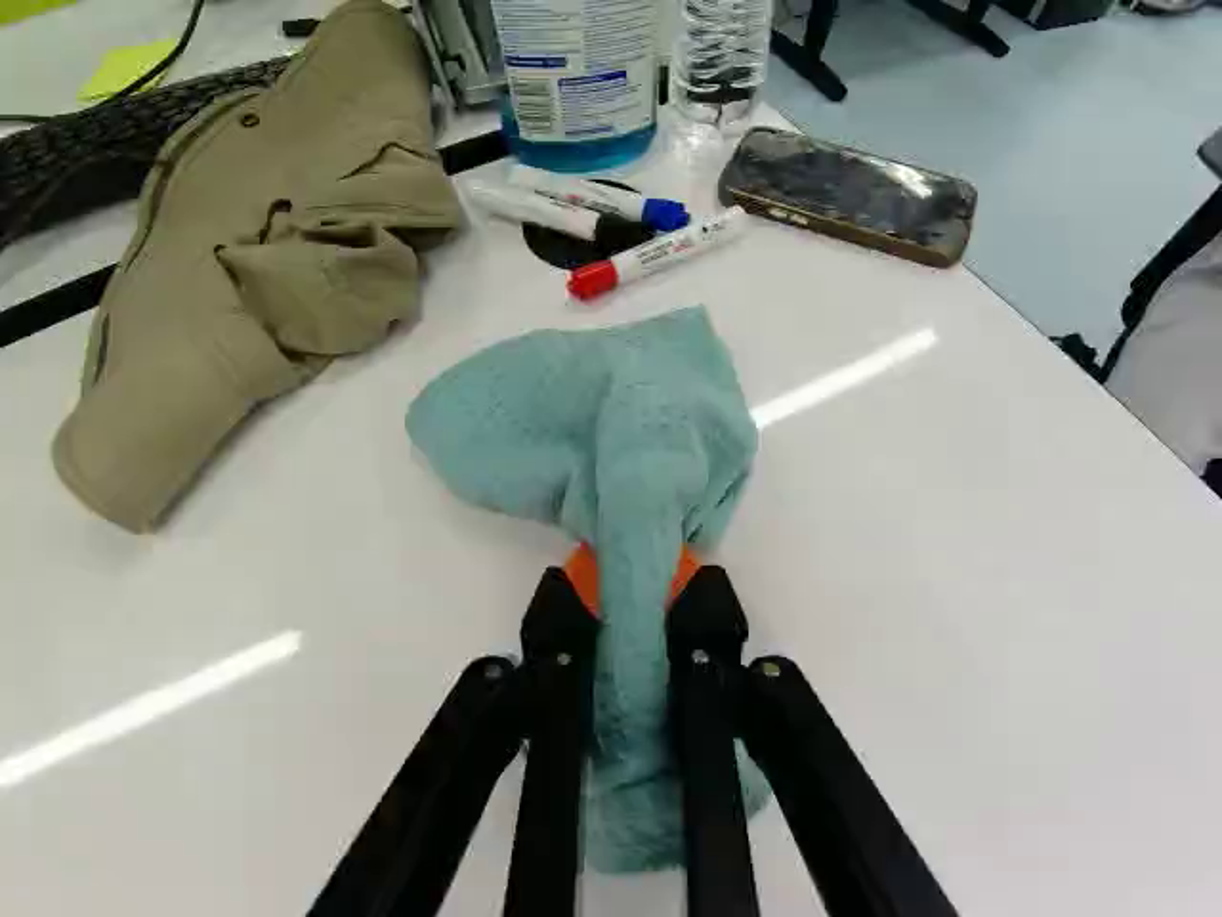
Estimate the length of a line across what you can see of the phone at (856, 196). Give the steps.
Physical span ≈ 16.2 cm
Edge pixels: (731, 159), (970, 230)
Span in pixels = √((970 − 731)² + (230 − 159)²) = 249 px
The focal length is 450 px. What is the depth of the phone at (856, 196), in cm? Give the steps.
Depth = focal length × physical span / span in pixels = 450 × 16.2 / 249 = 29.3 cm
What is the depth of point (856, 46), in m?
1.917
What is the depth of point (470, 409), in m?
0.182
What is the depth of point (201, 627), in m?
0.198
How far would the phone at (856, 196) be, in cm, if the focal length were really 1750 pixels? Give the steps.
Depth = focal length × physical span / span in pixels = 1750 × 16.2 / 249 = 113.9 cm
